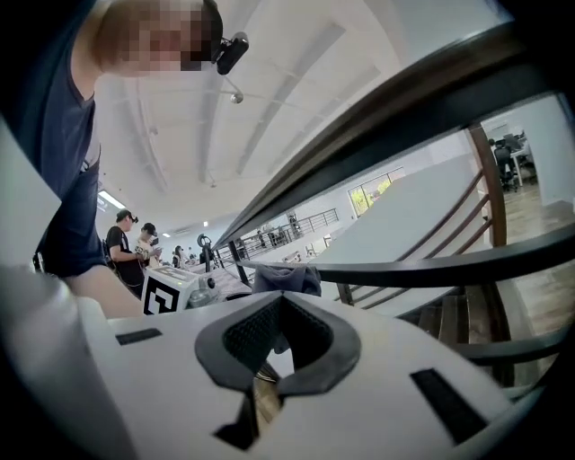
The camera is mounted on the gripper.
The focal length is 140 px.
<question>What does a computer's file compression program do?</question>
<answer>It re-encodes files so that they take up less storage space and are quicker to send.</answer>
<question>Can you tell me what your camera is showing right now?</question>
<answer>It's a fisheye view over my pale gripper with dark jaws, with a person in a dark sleeveless top close by on the left, dark railings on the right, and more people in the background of a bright, white-ceilinged indoor space.</answer>
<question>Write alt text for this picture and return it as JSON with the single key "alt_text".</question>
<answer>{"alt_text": "Wide-angle view from a gripper beside dark railings in a bright indoor space, with a person wearing a head-mounted camera at the left and others further back."}</answer>
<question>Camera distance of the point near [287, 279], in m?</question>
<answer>~0.16 m</answer>
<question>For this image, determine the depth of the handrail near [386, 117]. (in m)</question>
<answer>~0.10 m</answer>
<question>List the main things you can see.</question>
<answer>I can see a gripper, dark railings, stairs, several people, a black-and-white square marker, a greyish piece of fabric or similar soft item, and a white ceiling.</answer>
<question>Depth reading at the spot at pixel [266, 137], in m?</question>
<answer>~3.75 m</answer>
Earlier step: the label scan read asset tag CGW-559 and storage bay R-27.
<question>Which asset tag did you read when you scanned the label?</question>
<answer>The asset tag I read was CGW-559.</answer>
